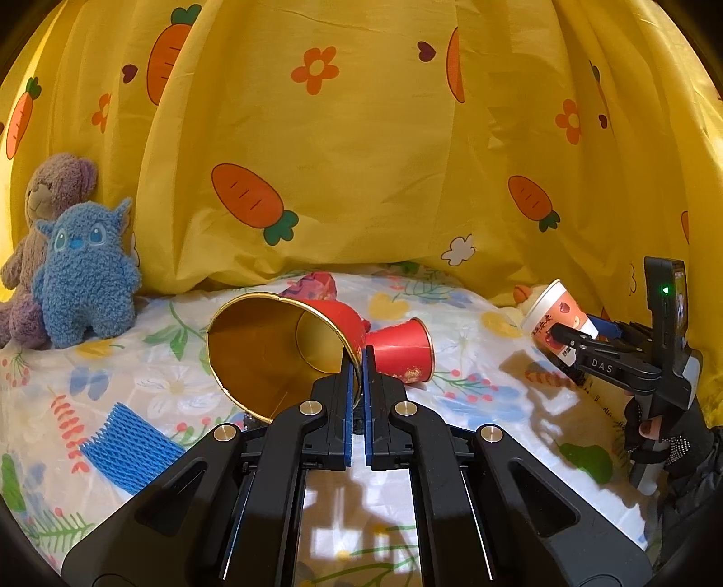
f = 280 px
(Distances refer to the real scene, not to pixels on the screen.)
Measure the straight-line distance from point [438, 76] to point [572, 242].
approximately 45.1 centimeters
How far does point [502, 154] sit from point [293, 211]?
approximately 42.0 centimeters
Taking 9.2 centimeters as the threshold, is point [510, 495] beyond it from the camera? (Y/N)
N
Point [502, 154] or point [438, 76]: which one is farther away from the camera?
point [502, 154]
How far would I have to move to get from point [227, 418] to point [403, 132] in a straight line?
approximately 38.6 centimeters
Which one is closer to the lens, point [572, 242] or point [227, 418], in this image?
point [227, 418]
